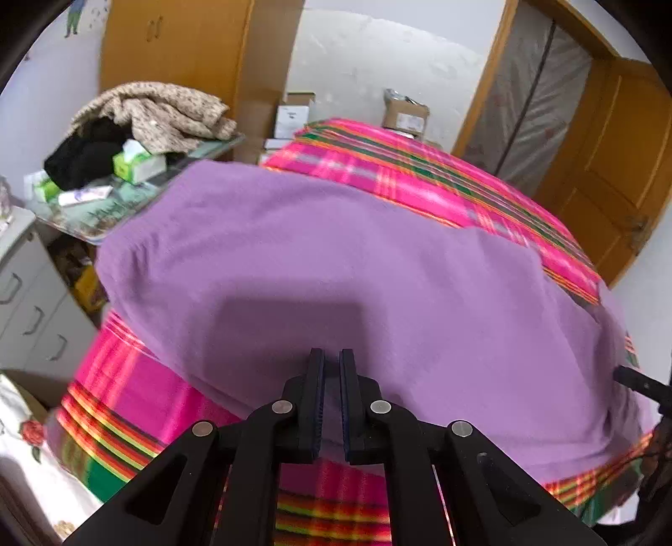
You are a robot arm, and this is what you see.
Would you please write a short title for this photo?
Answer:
Robot gripper in a bedroom
I'd like the distance from the camera to the spot at pixel column 262, row 96. Use centimetres.
Answer:
86.7 cm
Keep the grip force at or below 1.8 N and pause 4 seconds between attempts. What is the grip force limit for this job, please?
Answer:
1.8 N
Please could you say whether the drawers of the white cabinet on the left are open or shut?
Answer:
The drawers are shut.
dist the purple garment near column 336, row 261 to the plaid bedspread near column 420, row 168, in centimetres?
Answer:
33.3 cm
depth of the plaid bedspread near column 420, row 168
Use centimetres.
Answer:
39.5 cm
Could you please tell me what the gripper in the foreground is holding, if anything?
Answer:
Nothing
